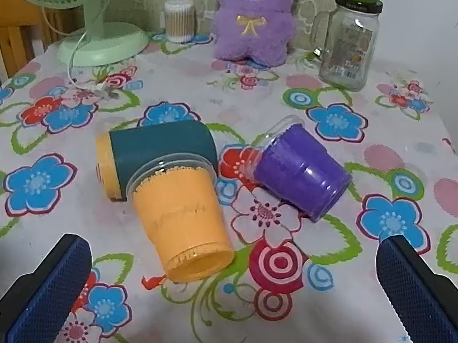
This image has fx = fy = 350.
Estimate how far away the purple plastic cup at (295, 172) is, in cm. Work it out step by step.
Real size ≈ 6.2 cm
Edges: (277, 195), (320, 143)
Size in pixels = √((320 - 277)² + (195 - 143)²) = 67 px
Distance = focal length × real size / size in pixels = 350 × 6.2 / 67 = 32.4 cm
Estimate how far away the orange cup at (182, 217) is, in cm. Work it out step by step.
Real size ≈ 5.9 cm
Edges: (147, 235), (217, 200)
Size in pixels = √((217 - 147)² + (235 - 200)²) = 78 px
Distance = focal length × real size / size in pixels = 350 × 5.9 / 78 = 26.5 cm
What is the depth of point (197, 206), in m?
0.245
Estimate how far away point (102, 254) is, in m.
0.269
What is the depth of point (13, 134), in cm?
38.7
